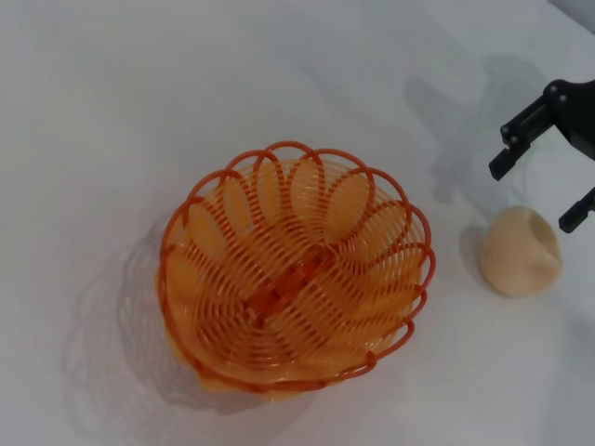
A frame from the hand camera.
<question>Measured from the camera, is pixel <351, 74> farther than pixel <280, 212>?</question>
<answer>yes</answer>
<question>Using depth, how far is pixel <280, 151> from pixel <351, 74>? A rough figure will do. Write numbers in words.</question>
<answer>thirteen centimetres</answer>
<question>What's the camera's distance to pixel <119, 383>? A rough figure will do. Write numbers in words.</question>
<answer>twenty-six centimetres</answer>
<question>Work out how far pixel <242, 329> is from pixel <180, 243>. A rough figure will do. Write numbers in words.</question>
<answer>five centimetres</answer>
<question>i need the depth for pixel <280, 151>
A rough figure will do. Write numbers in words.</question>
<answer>thirty-nine centimetres</answer>
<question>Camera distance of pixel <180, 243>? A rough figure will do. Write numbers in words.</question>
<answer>twenty-eight centimetres</answer>
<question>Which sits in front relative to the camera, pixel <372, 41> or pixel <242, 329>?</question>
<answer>pixel <242, 329></answer>
